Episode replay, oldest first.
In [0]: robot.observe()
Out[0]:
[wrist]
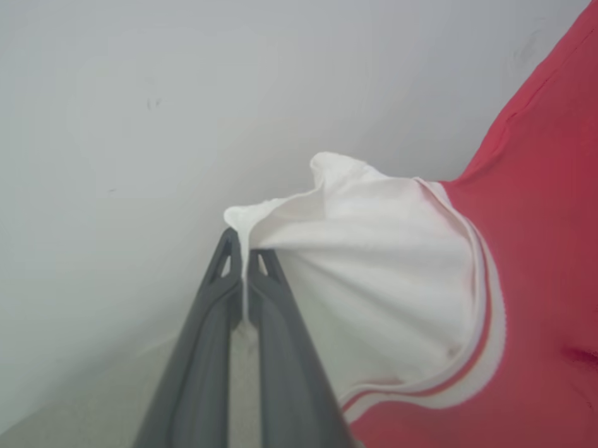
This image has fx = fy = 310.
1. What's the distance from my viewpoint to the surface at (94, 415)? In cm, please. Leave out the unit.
33.1
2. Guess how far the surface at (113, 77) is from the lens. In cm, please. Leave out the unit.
33.5
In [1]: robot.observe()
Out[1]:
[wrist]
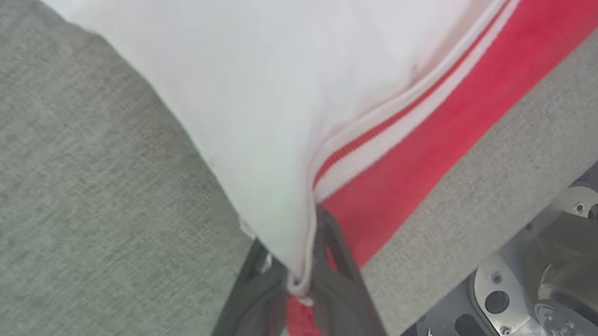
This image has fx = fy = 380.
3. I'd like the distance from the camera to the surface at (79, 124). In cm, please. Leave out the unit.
10.9
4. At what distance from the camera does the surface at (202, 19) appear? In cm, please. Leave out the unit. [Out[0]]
33.4
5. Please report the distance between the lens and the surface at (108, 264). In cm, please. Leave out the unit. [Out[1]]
11.7
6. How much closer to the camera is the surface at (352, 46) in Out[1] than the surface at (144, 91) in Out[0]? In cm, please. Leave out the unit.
23.0
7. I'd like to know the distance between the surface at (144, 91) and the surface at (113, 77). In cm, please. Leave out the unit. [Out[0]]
4.0
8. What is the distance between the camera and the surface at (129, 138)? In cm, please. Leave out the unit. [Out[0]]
35.2
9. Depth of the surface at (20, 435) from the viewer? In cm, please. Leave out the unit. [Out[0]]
32.1
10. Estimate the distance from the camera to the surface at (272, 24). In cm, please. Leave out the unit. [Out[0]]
35.8
